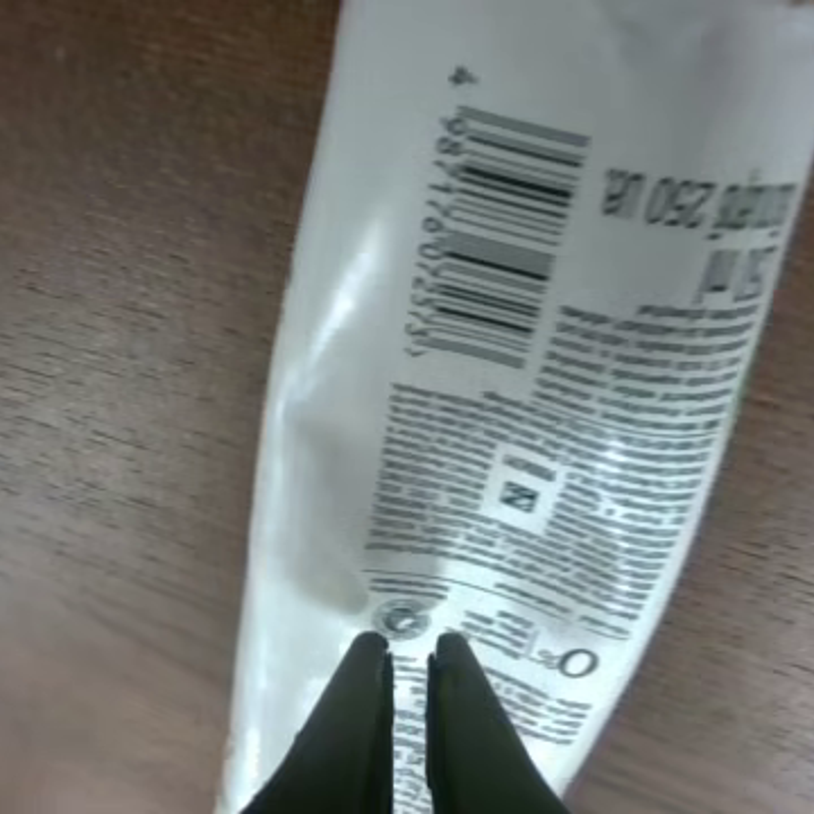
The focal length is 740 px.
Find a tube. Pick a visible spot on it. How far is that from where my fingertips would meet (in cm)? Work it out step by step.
Where the fingertips would meet: pixel (403, 674), depth ≈ 9.5 cm
Tube: pixel (570, 143), depth ≈ 10.3 cm
Ahead = object depth - fingertip depth = 10.3 - 9.5 = 0.8 cm
Right of the fingertips ≈ 2.4 cm
Down from the fingertips ≈ -7.2 cm
Total distance = √(ahead² + right² + down²) = √(0.8² + 2.4² + (-7.2)²) = 7.6 cm
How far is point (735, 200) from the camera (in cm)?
10.1
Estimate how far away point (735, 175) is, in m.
0.099
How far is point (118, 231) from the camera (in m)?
0.138
